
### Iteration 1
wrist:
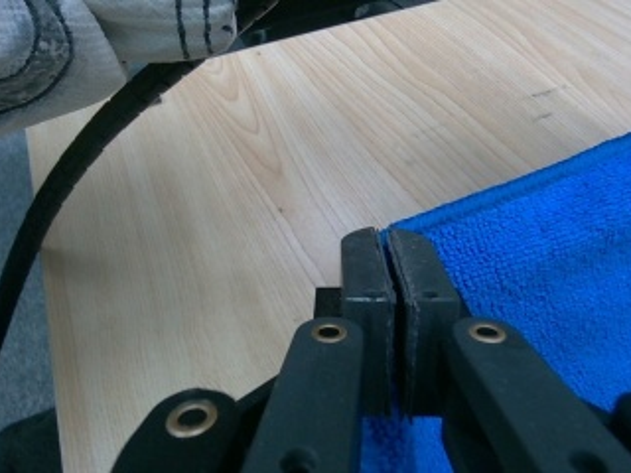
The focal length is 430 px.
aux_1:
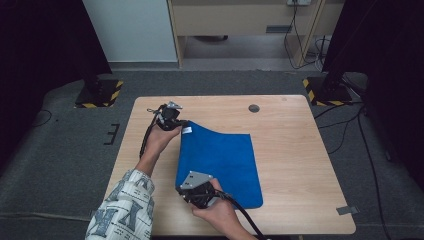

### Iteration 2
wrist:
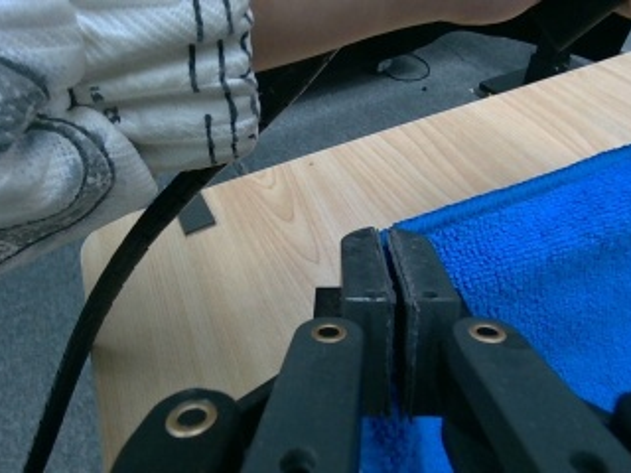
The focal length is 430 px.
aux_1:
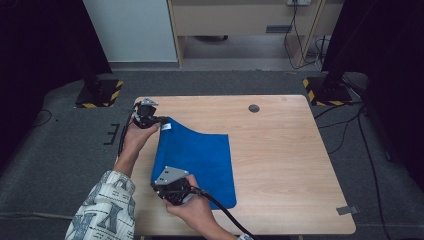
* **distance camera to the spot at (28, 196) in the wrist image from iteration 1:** 1104 millimetres.
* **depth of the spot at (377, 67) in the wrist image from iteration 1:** 311 millimetres.
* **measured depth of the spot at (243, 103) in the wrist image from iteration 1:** 291 millimetres.
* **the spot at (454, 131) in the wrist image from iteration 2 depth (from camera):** 335 millimetres.
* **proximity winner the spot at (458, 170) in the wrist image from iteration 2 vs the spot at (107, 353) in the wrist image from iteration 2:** The spot at (107, 353) in the wrist image from iteration 2.
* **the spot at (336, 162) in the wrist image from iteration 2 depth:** 319 millimetres.
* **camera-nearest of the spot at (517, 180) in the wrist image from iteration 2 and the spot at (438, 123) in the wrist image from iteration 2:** The spot at (517, 180) in the wrist image from iteration 2.
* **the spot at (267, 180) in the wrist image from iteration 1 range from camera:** 245 millimetres.
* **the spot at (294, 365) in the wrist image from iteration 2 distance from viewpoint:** 62 millimetres.
